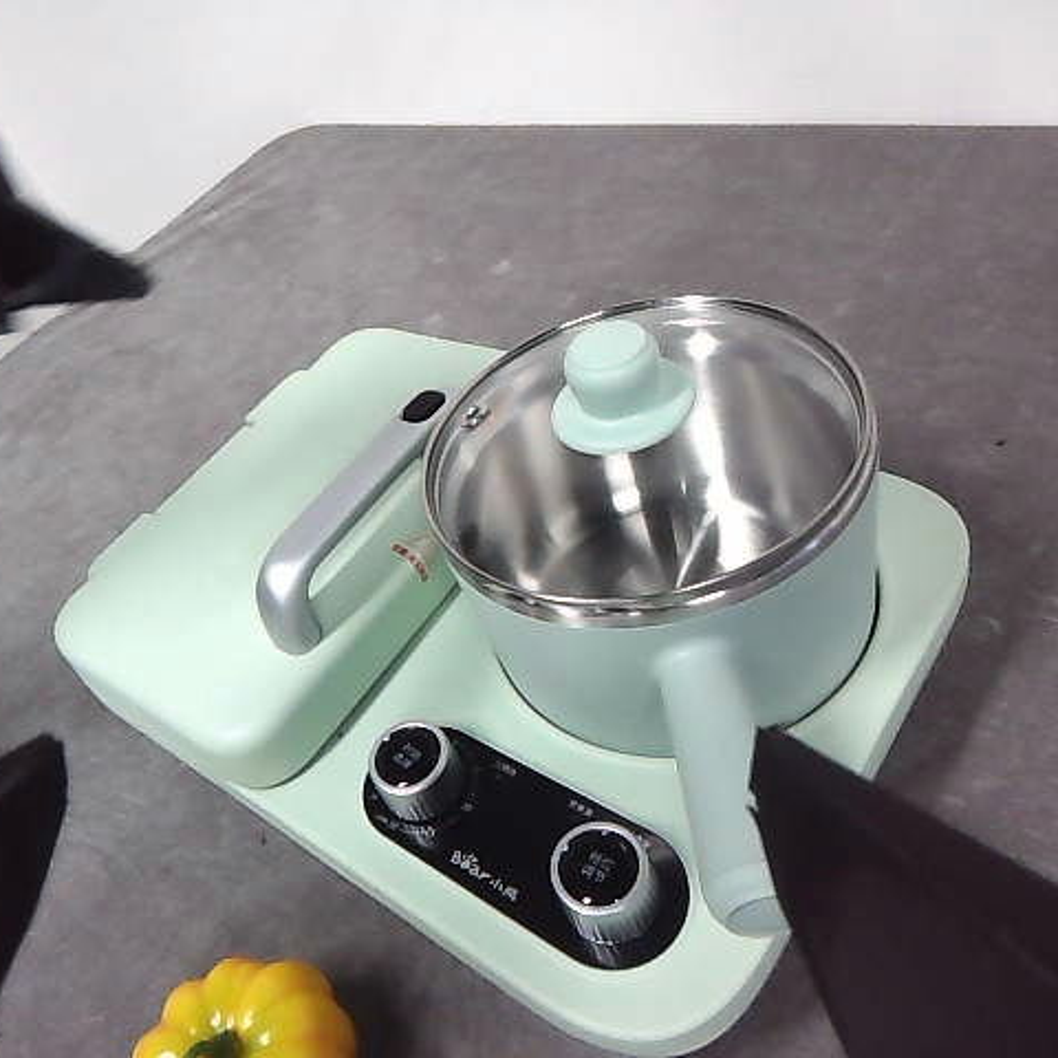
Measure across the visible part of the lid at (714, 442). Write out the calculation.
Actual size: about 15.2 cm
Edge pixels: (434, 524), (867, 398)
Size in pixels = sqrt((867 - 434)^2 + (524 - 398)^2) = 451 px
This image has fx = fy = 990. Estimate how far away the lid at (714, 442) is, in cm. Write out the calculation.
Depth = focal length * actual size / size in pixels = 990 * 15.2 / 451 = 33.4 cm
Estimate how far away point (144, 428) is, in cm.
75.6
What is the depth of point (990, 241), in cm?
57.8
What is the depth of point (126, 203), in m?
1.427
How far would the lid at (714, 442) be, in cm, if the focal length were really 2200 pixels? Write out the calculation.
Depth = focal length * actual size / size in pixels = 2200 * 15.2 / 451 = 74.1 cm
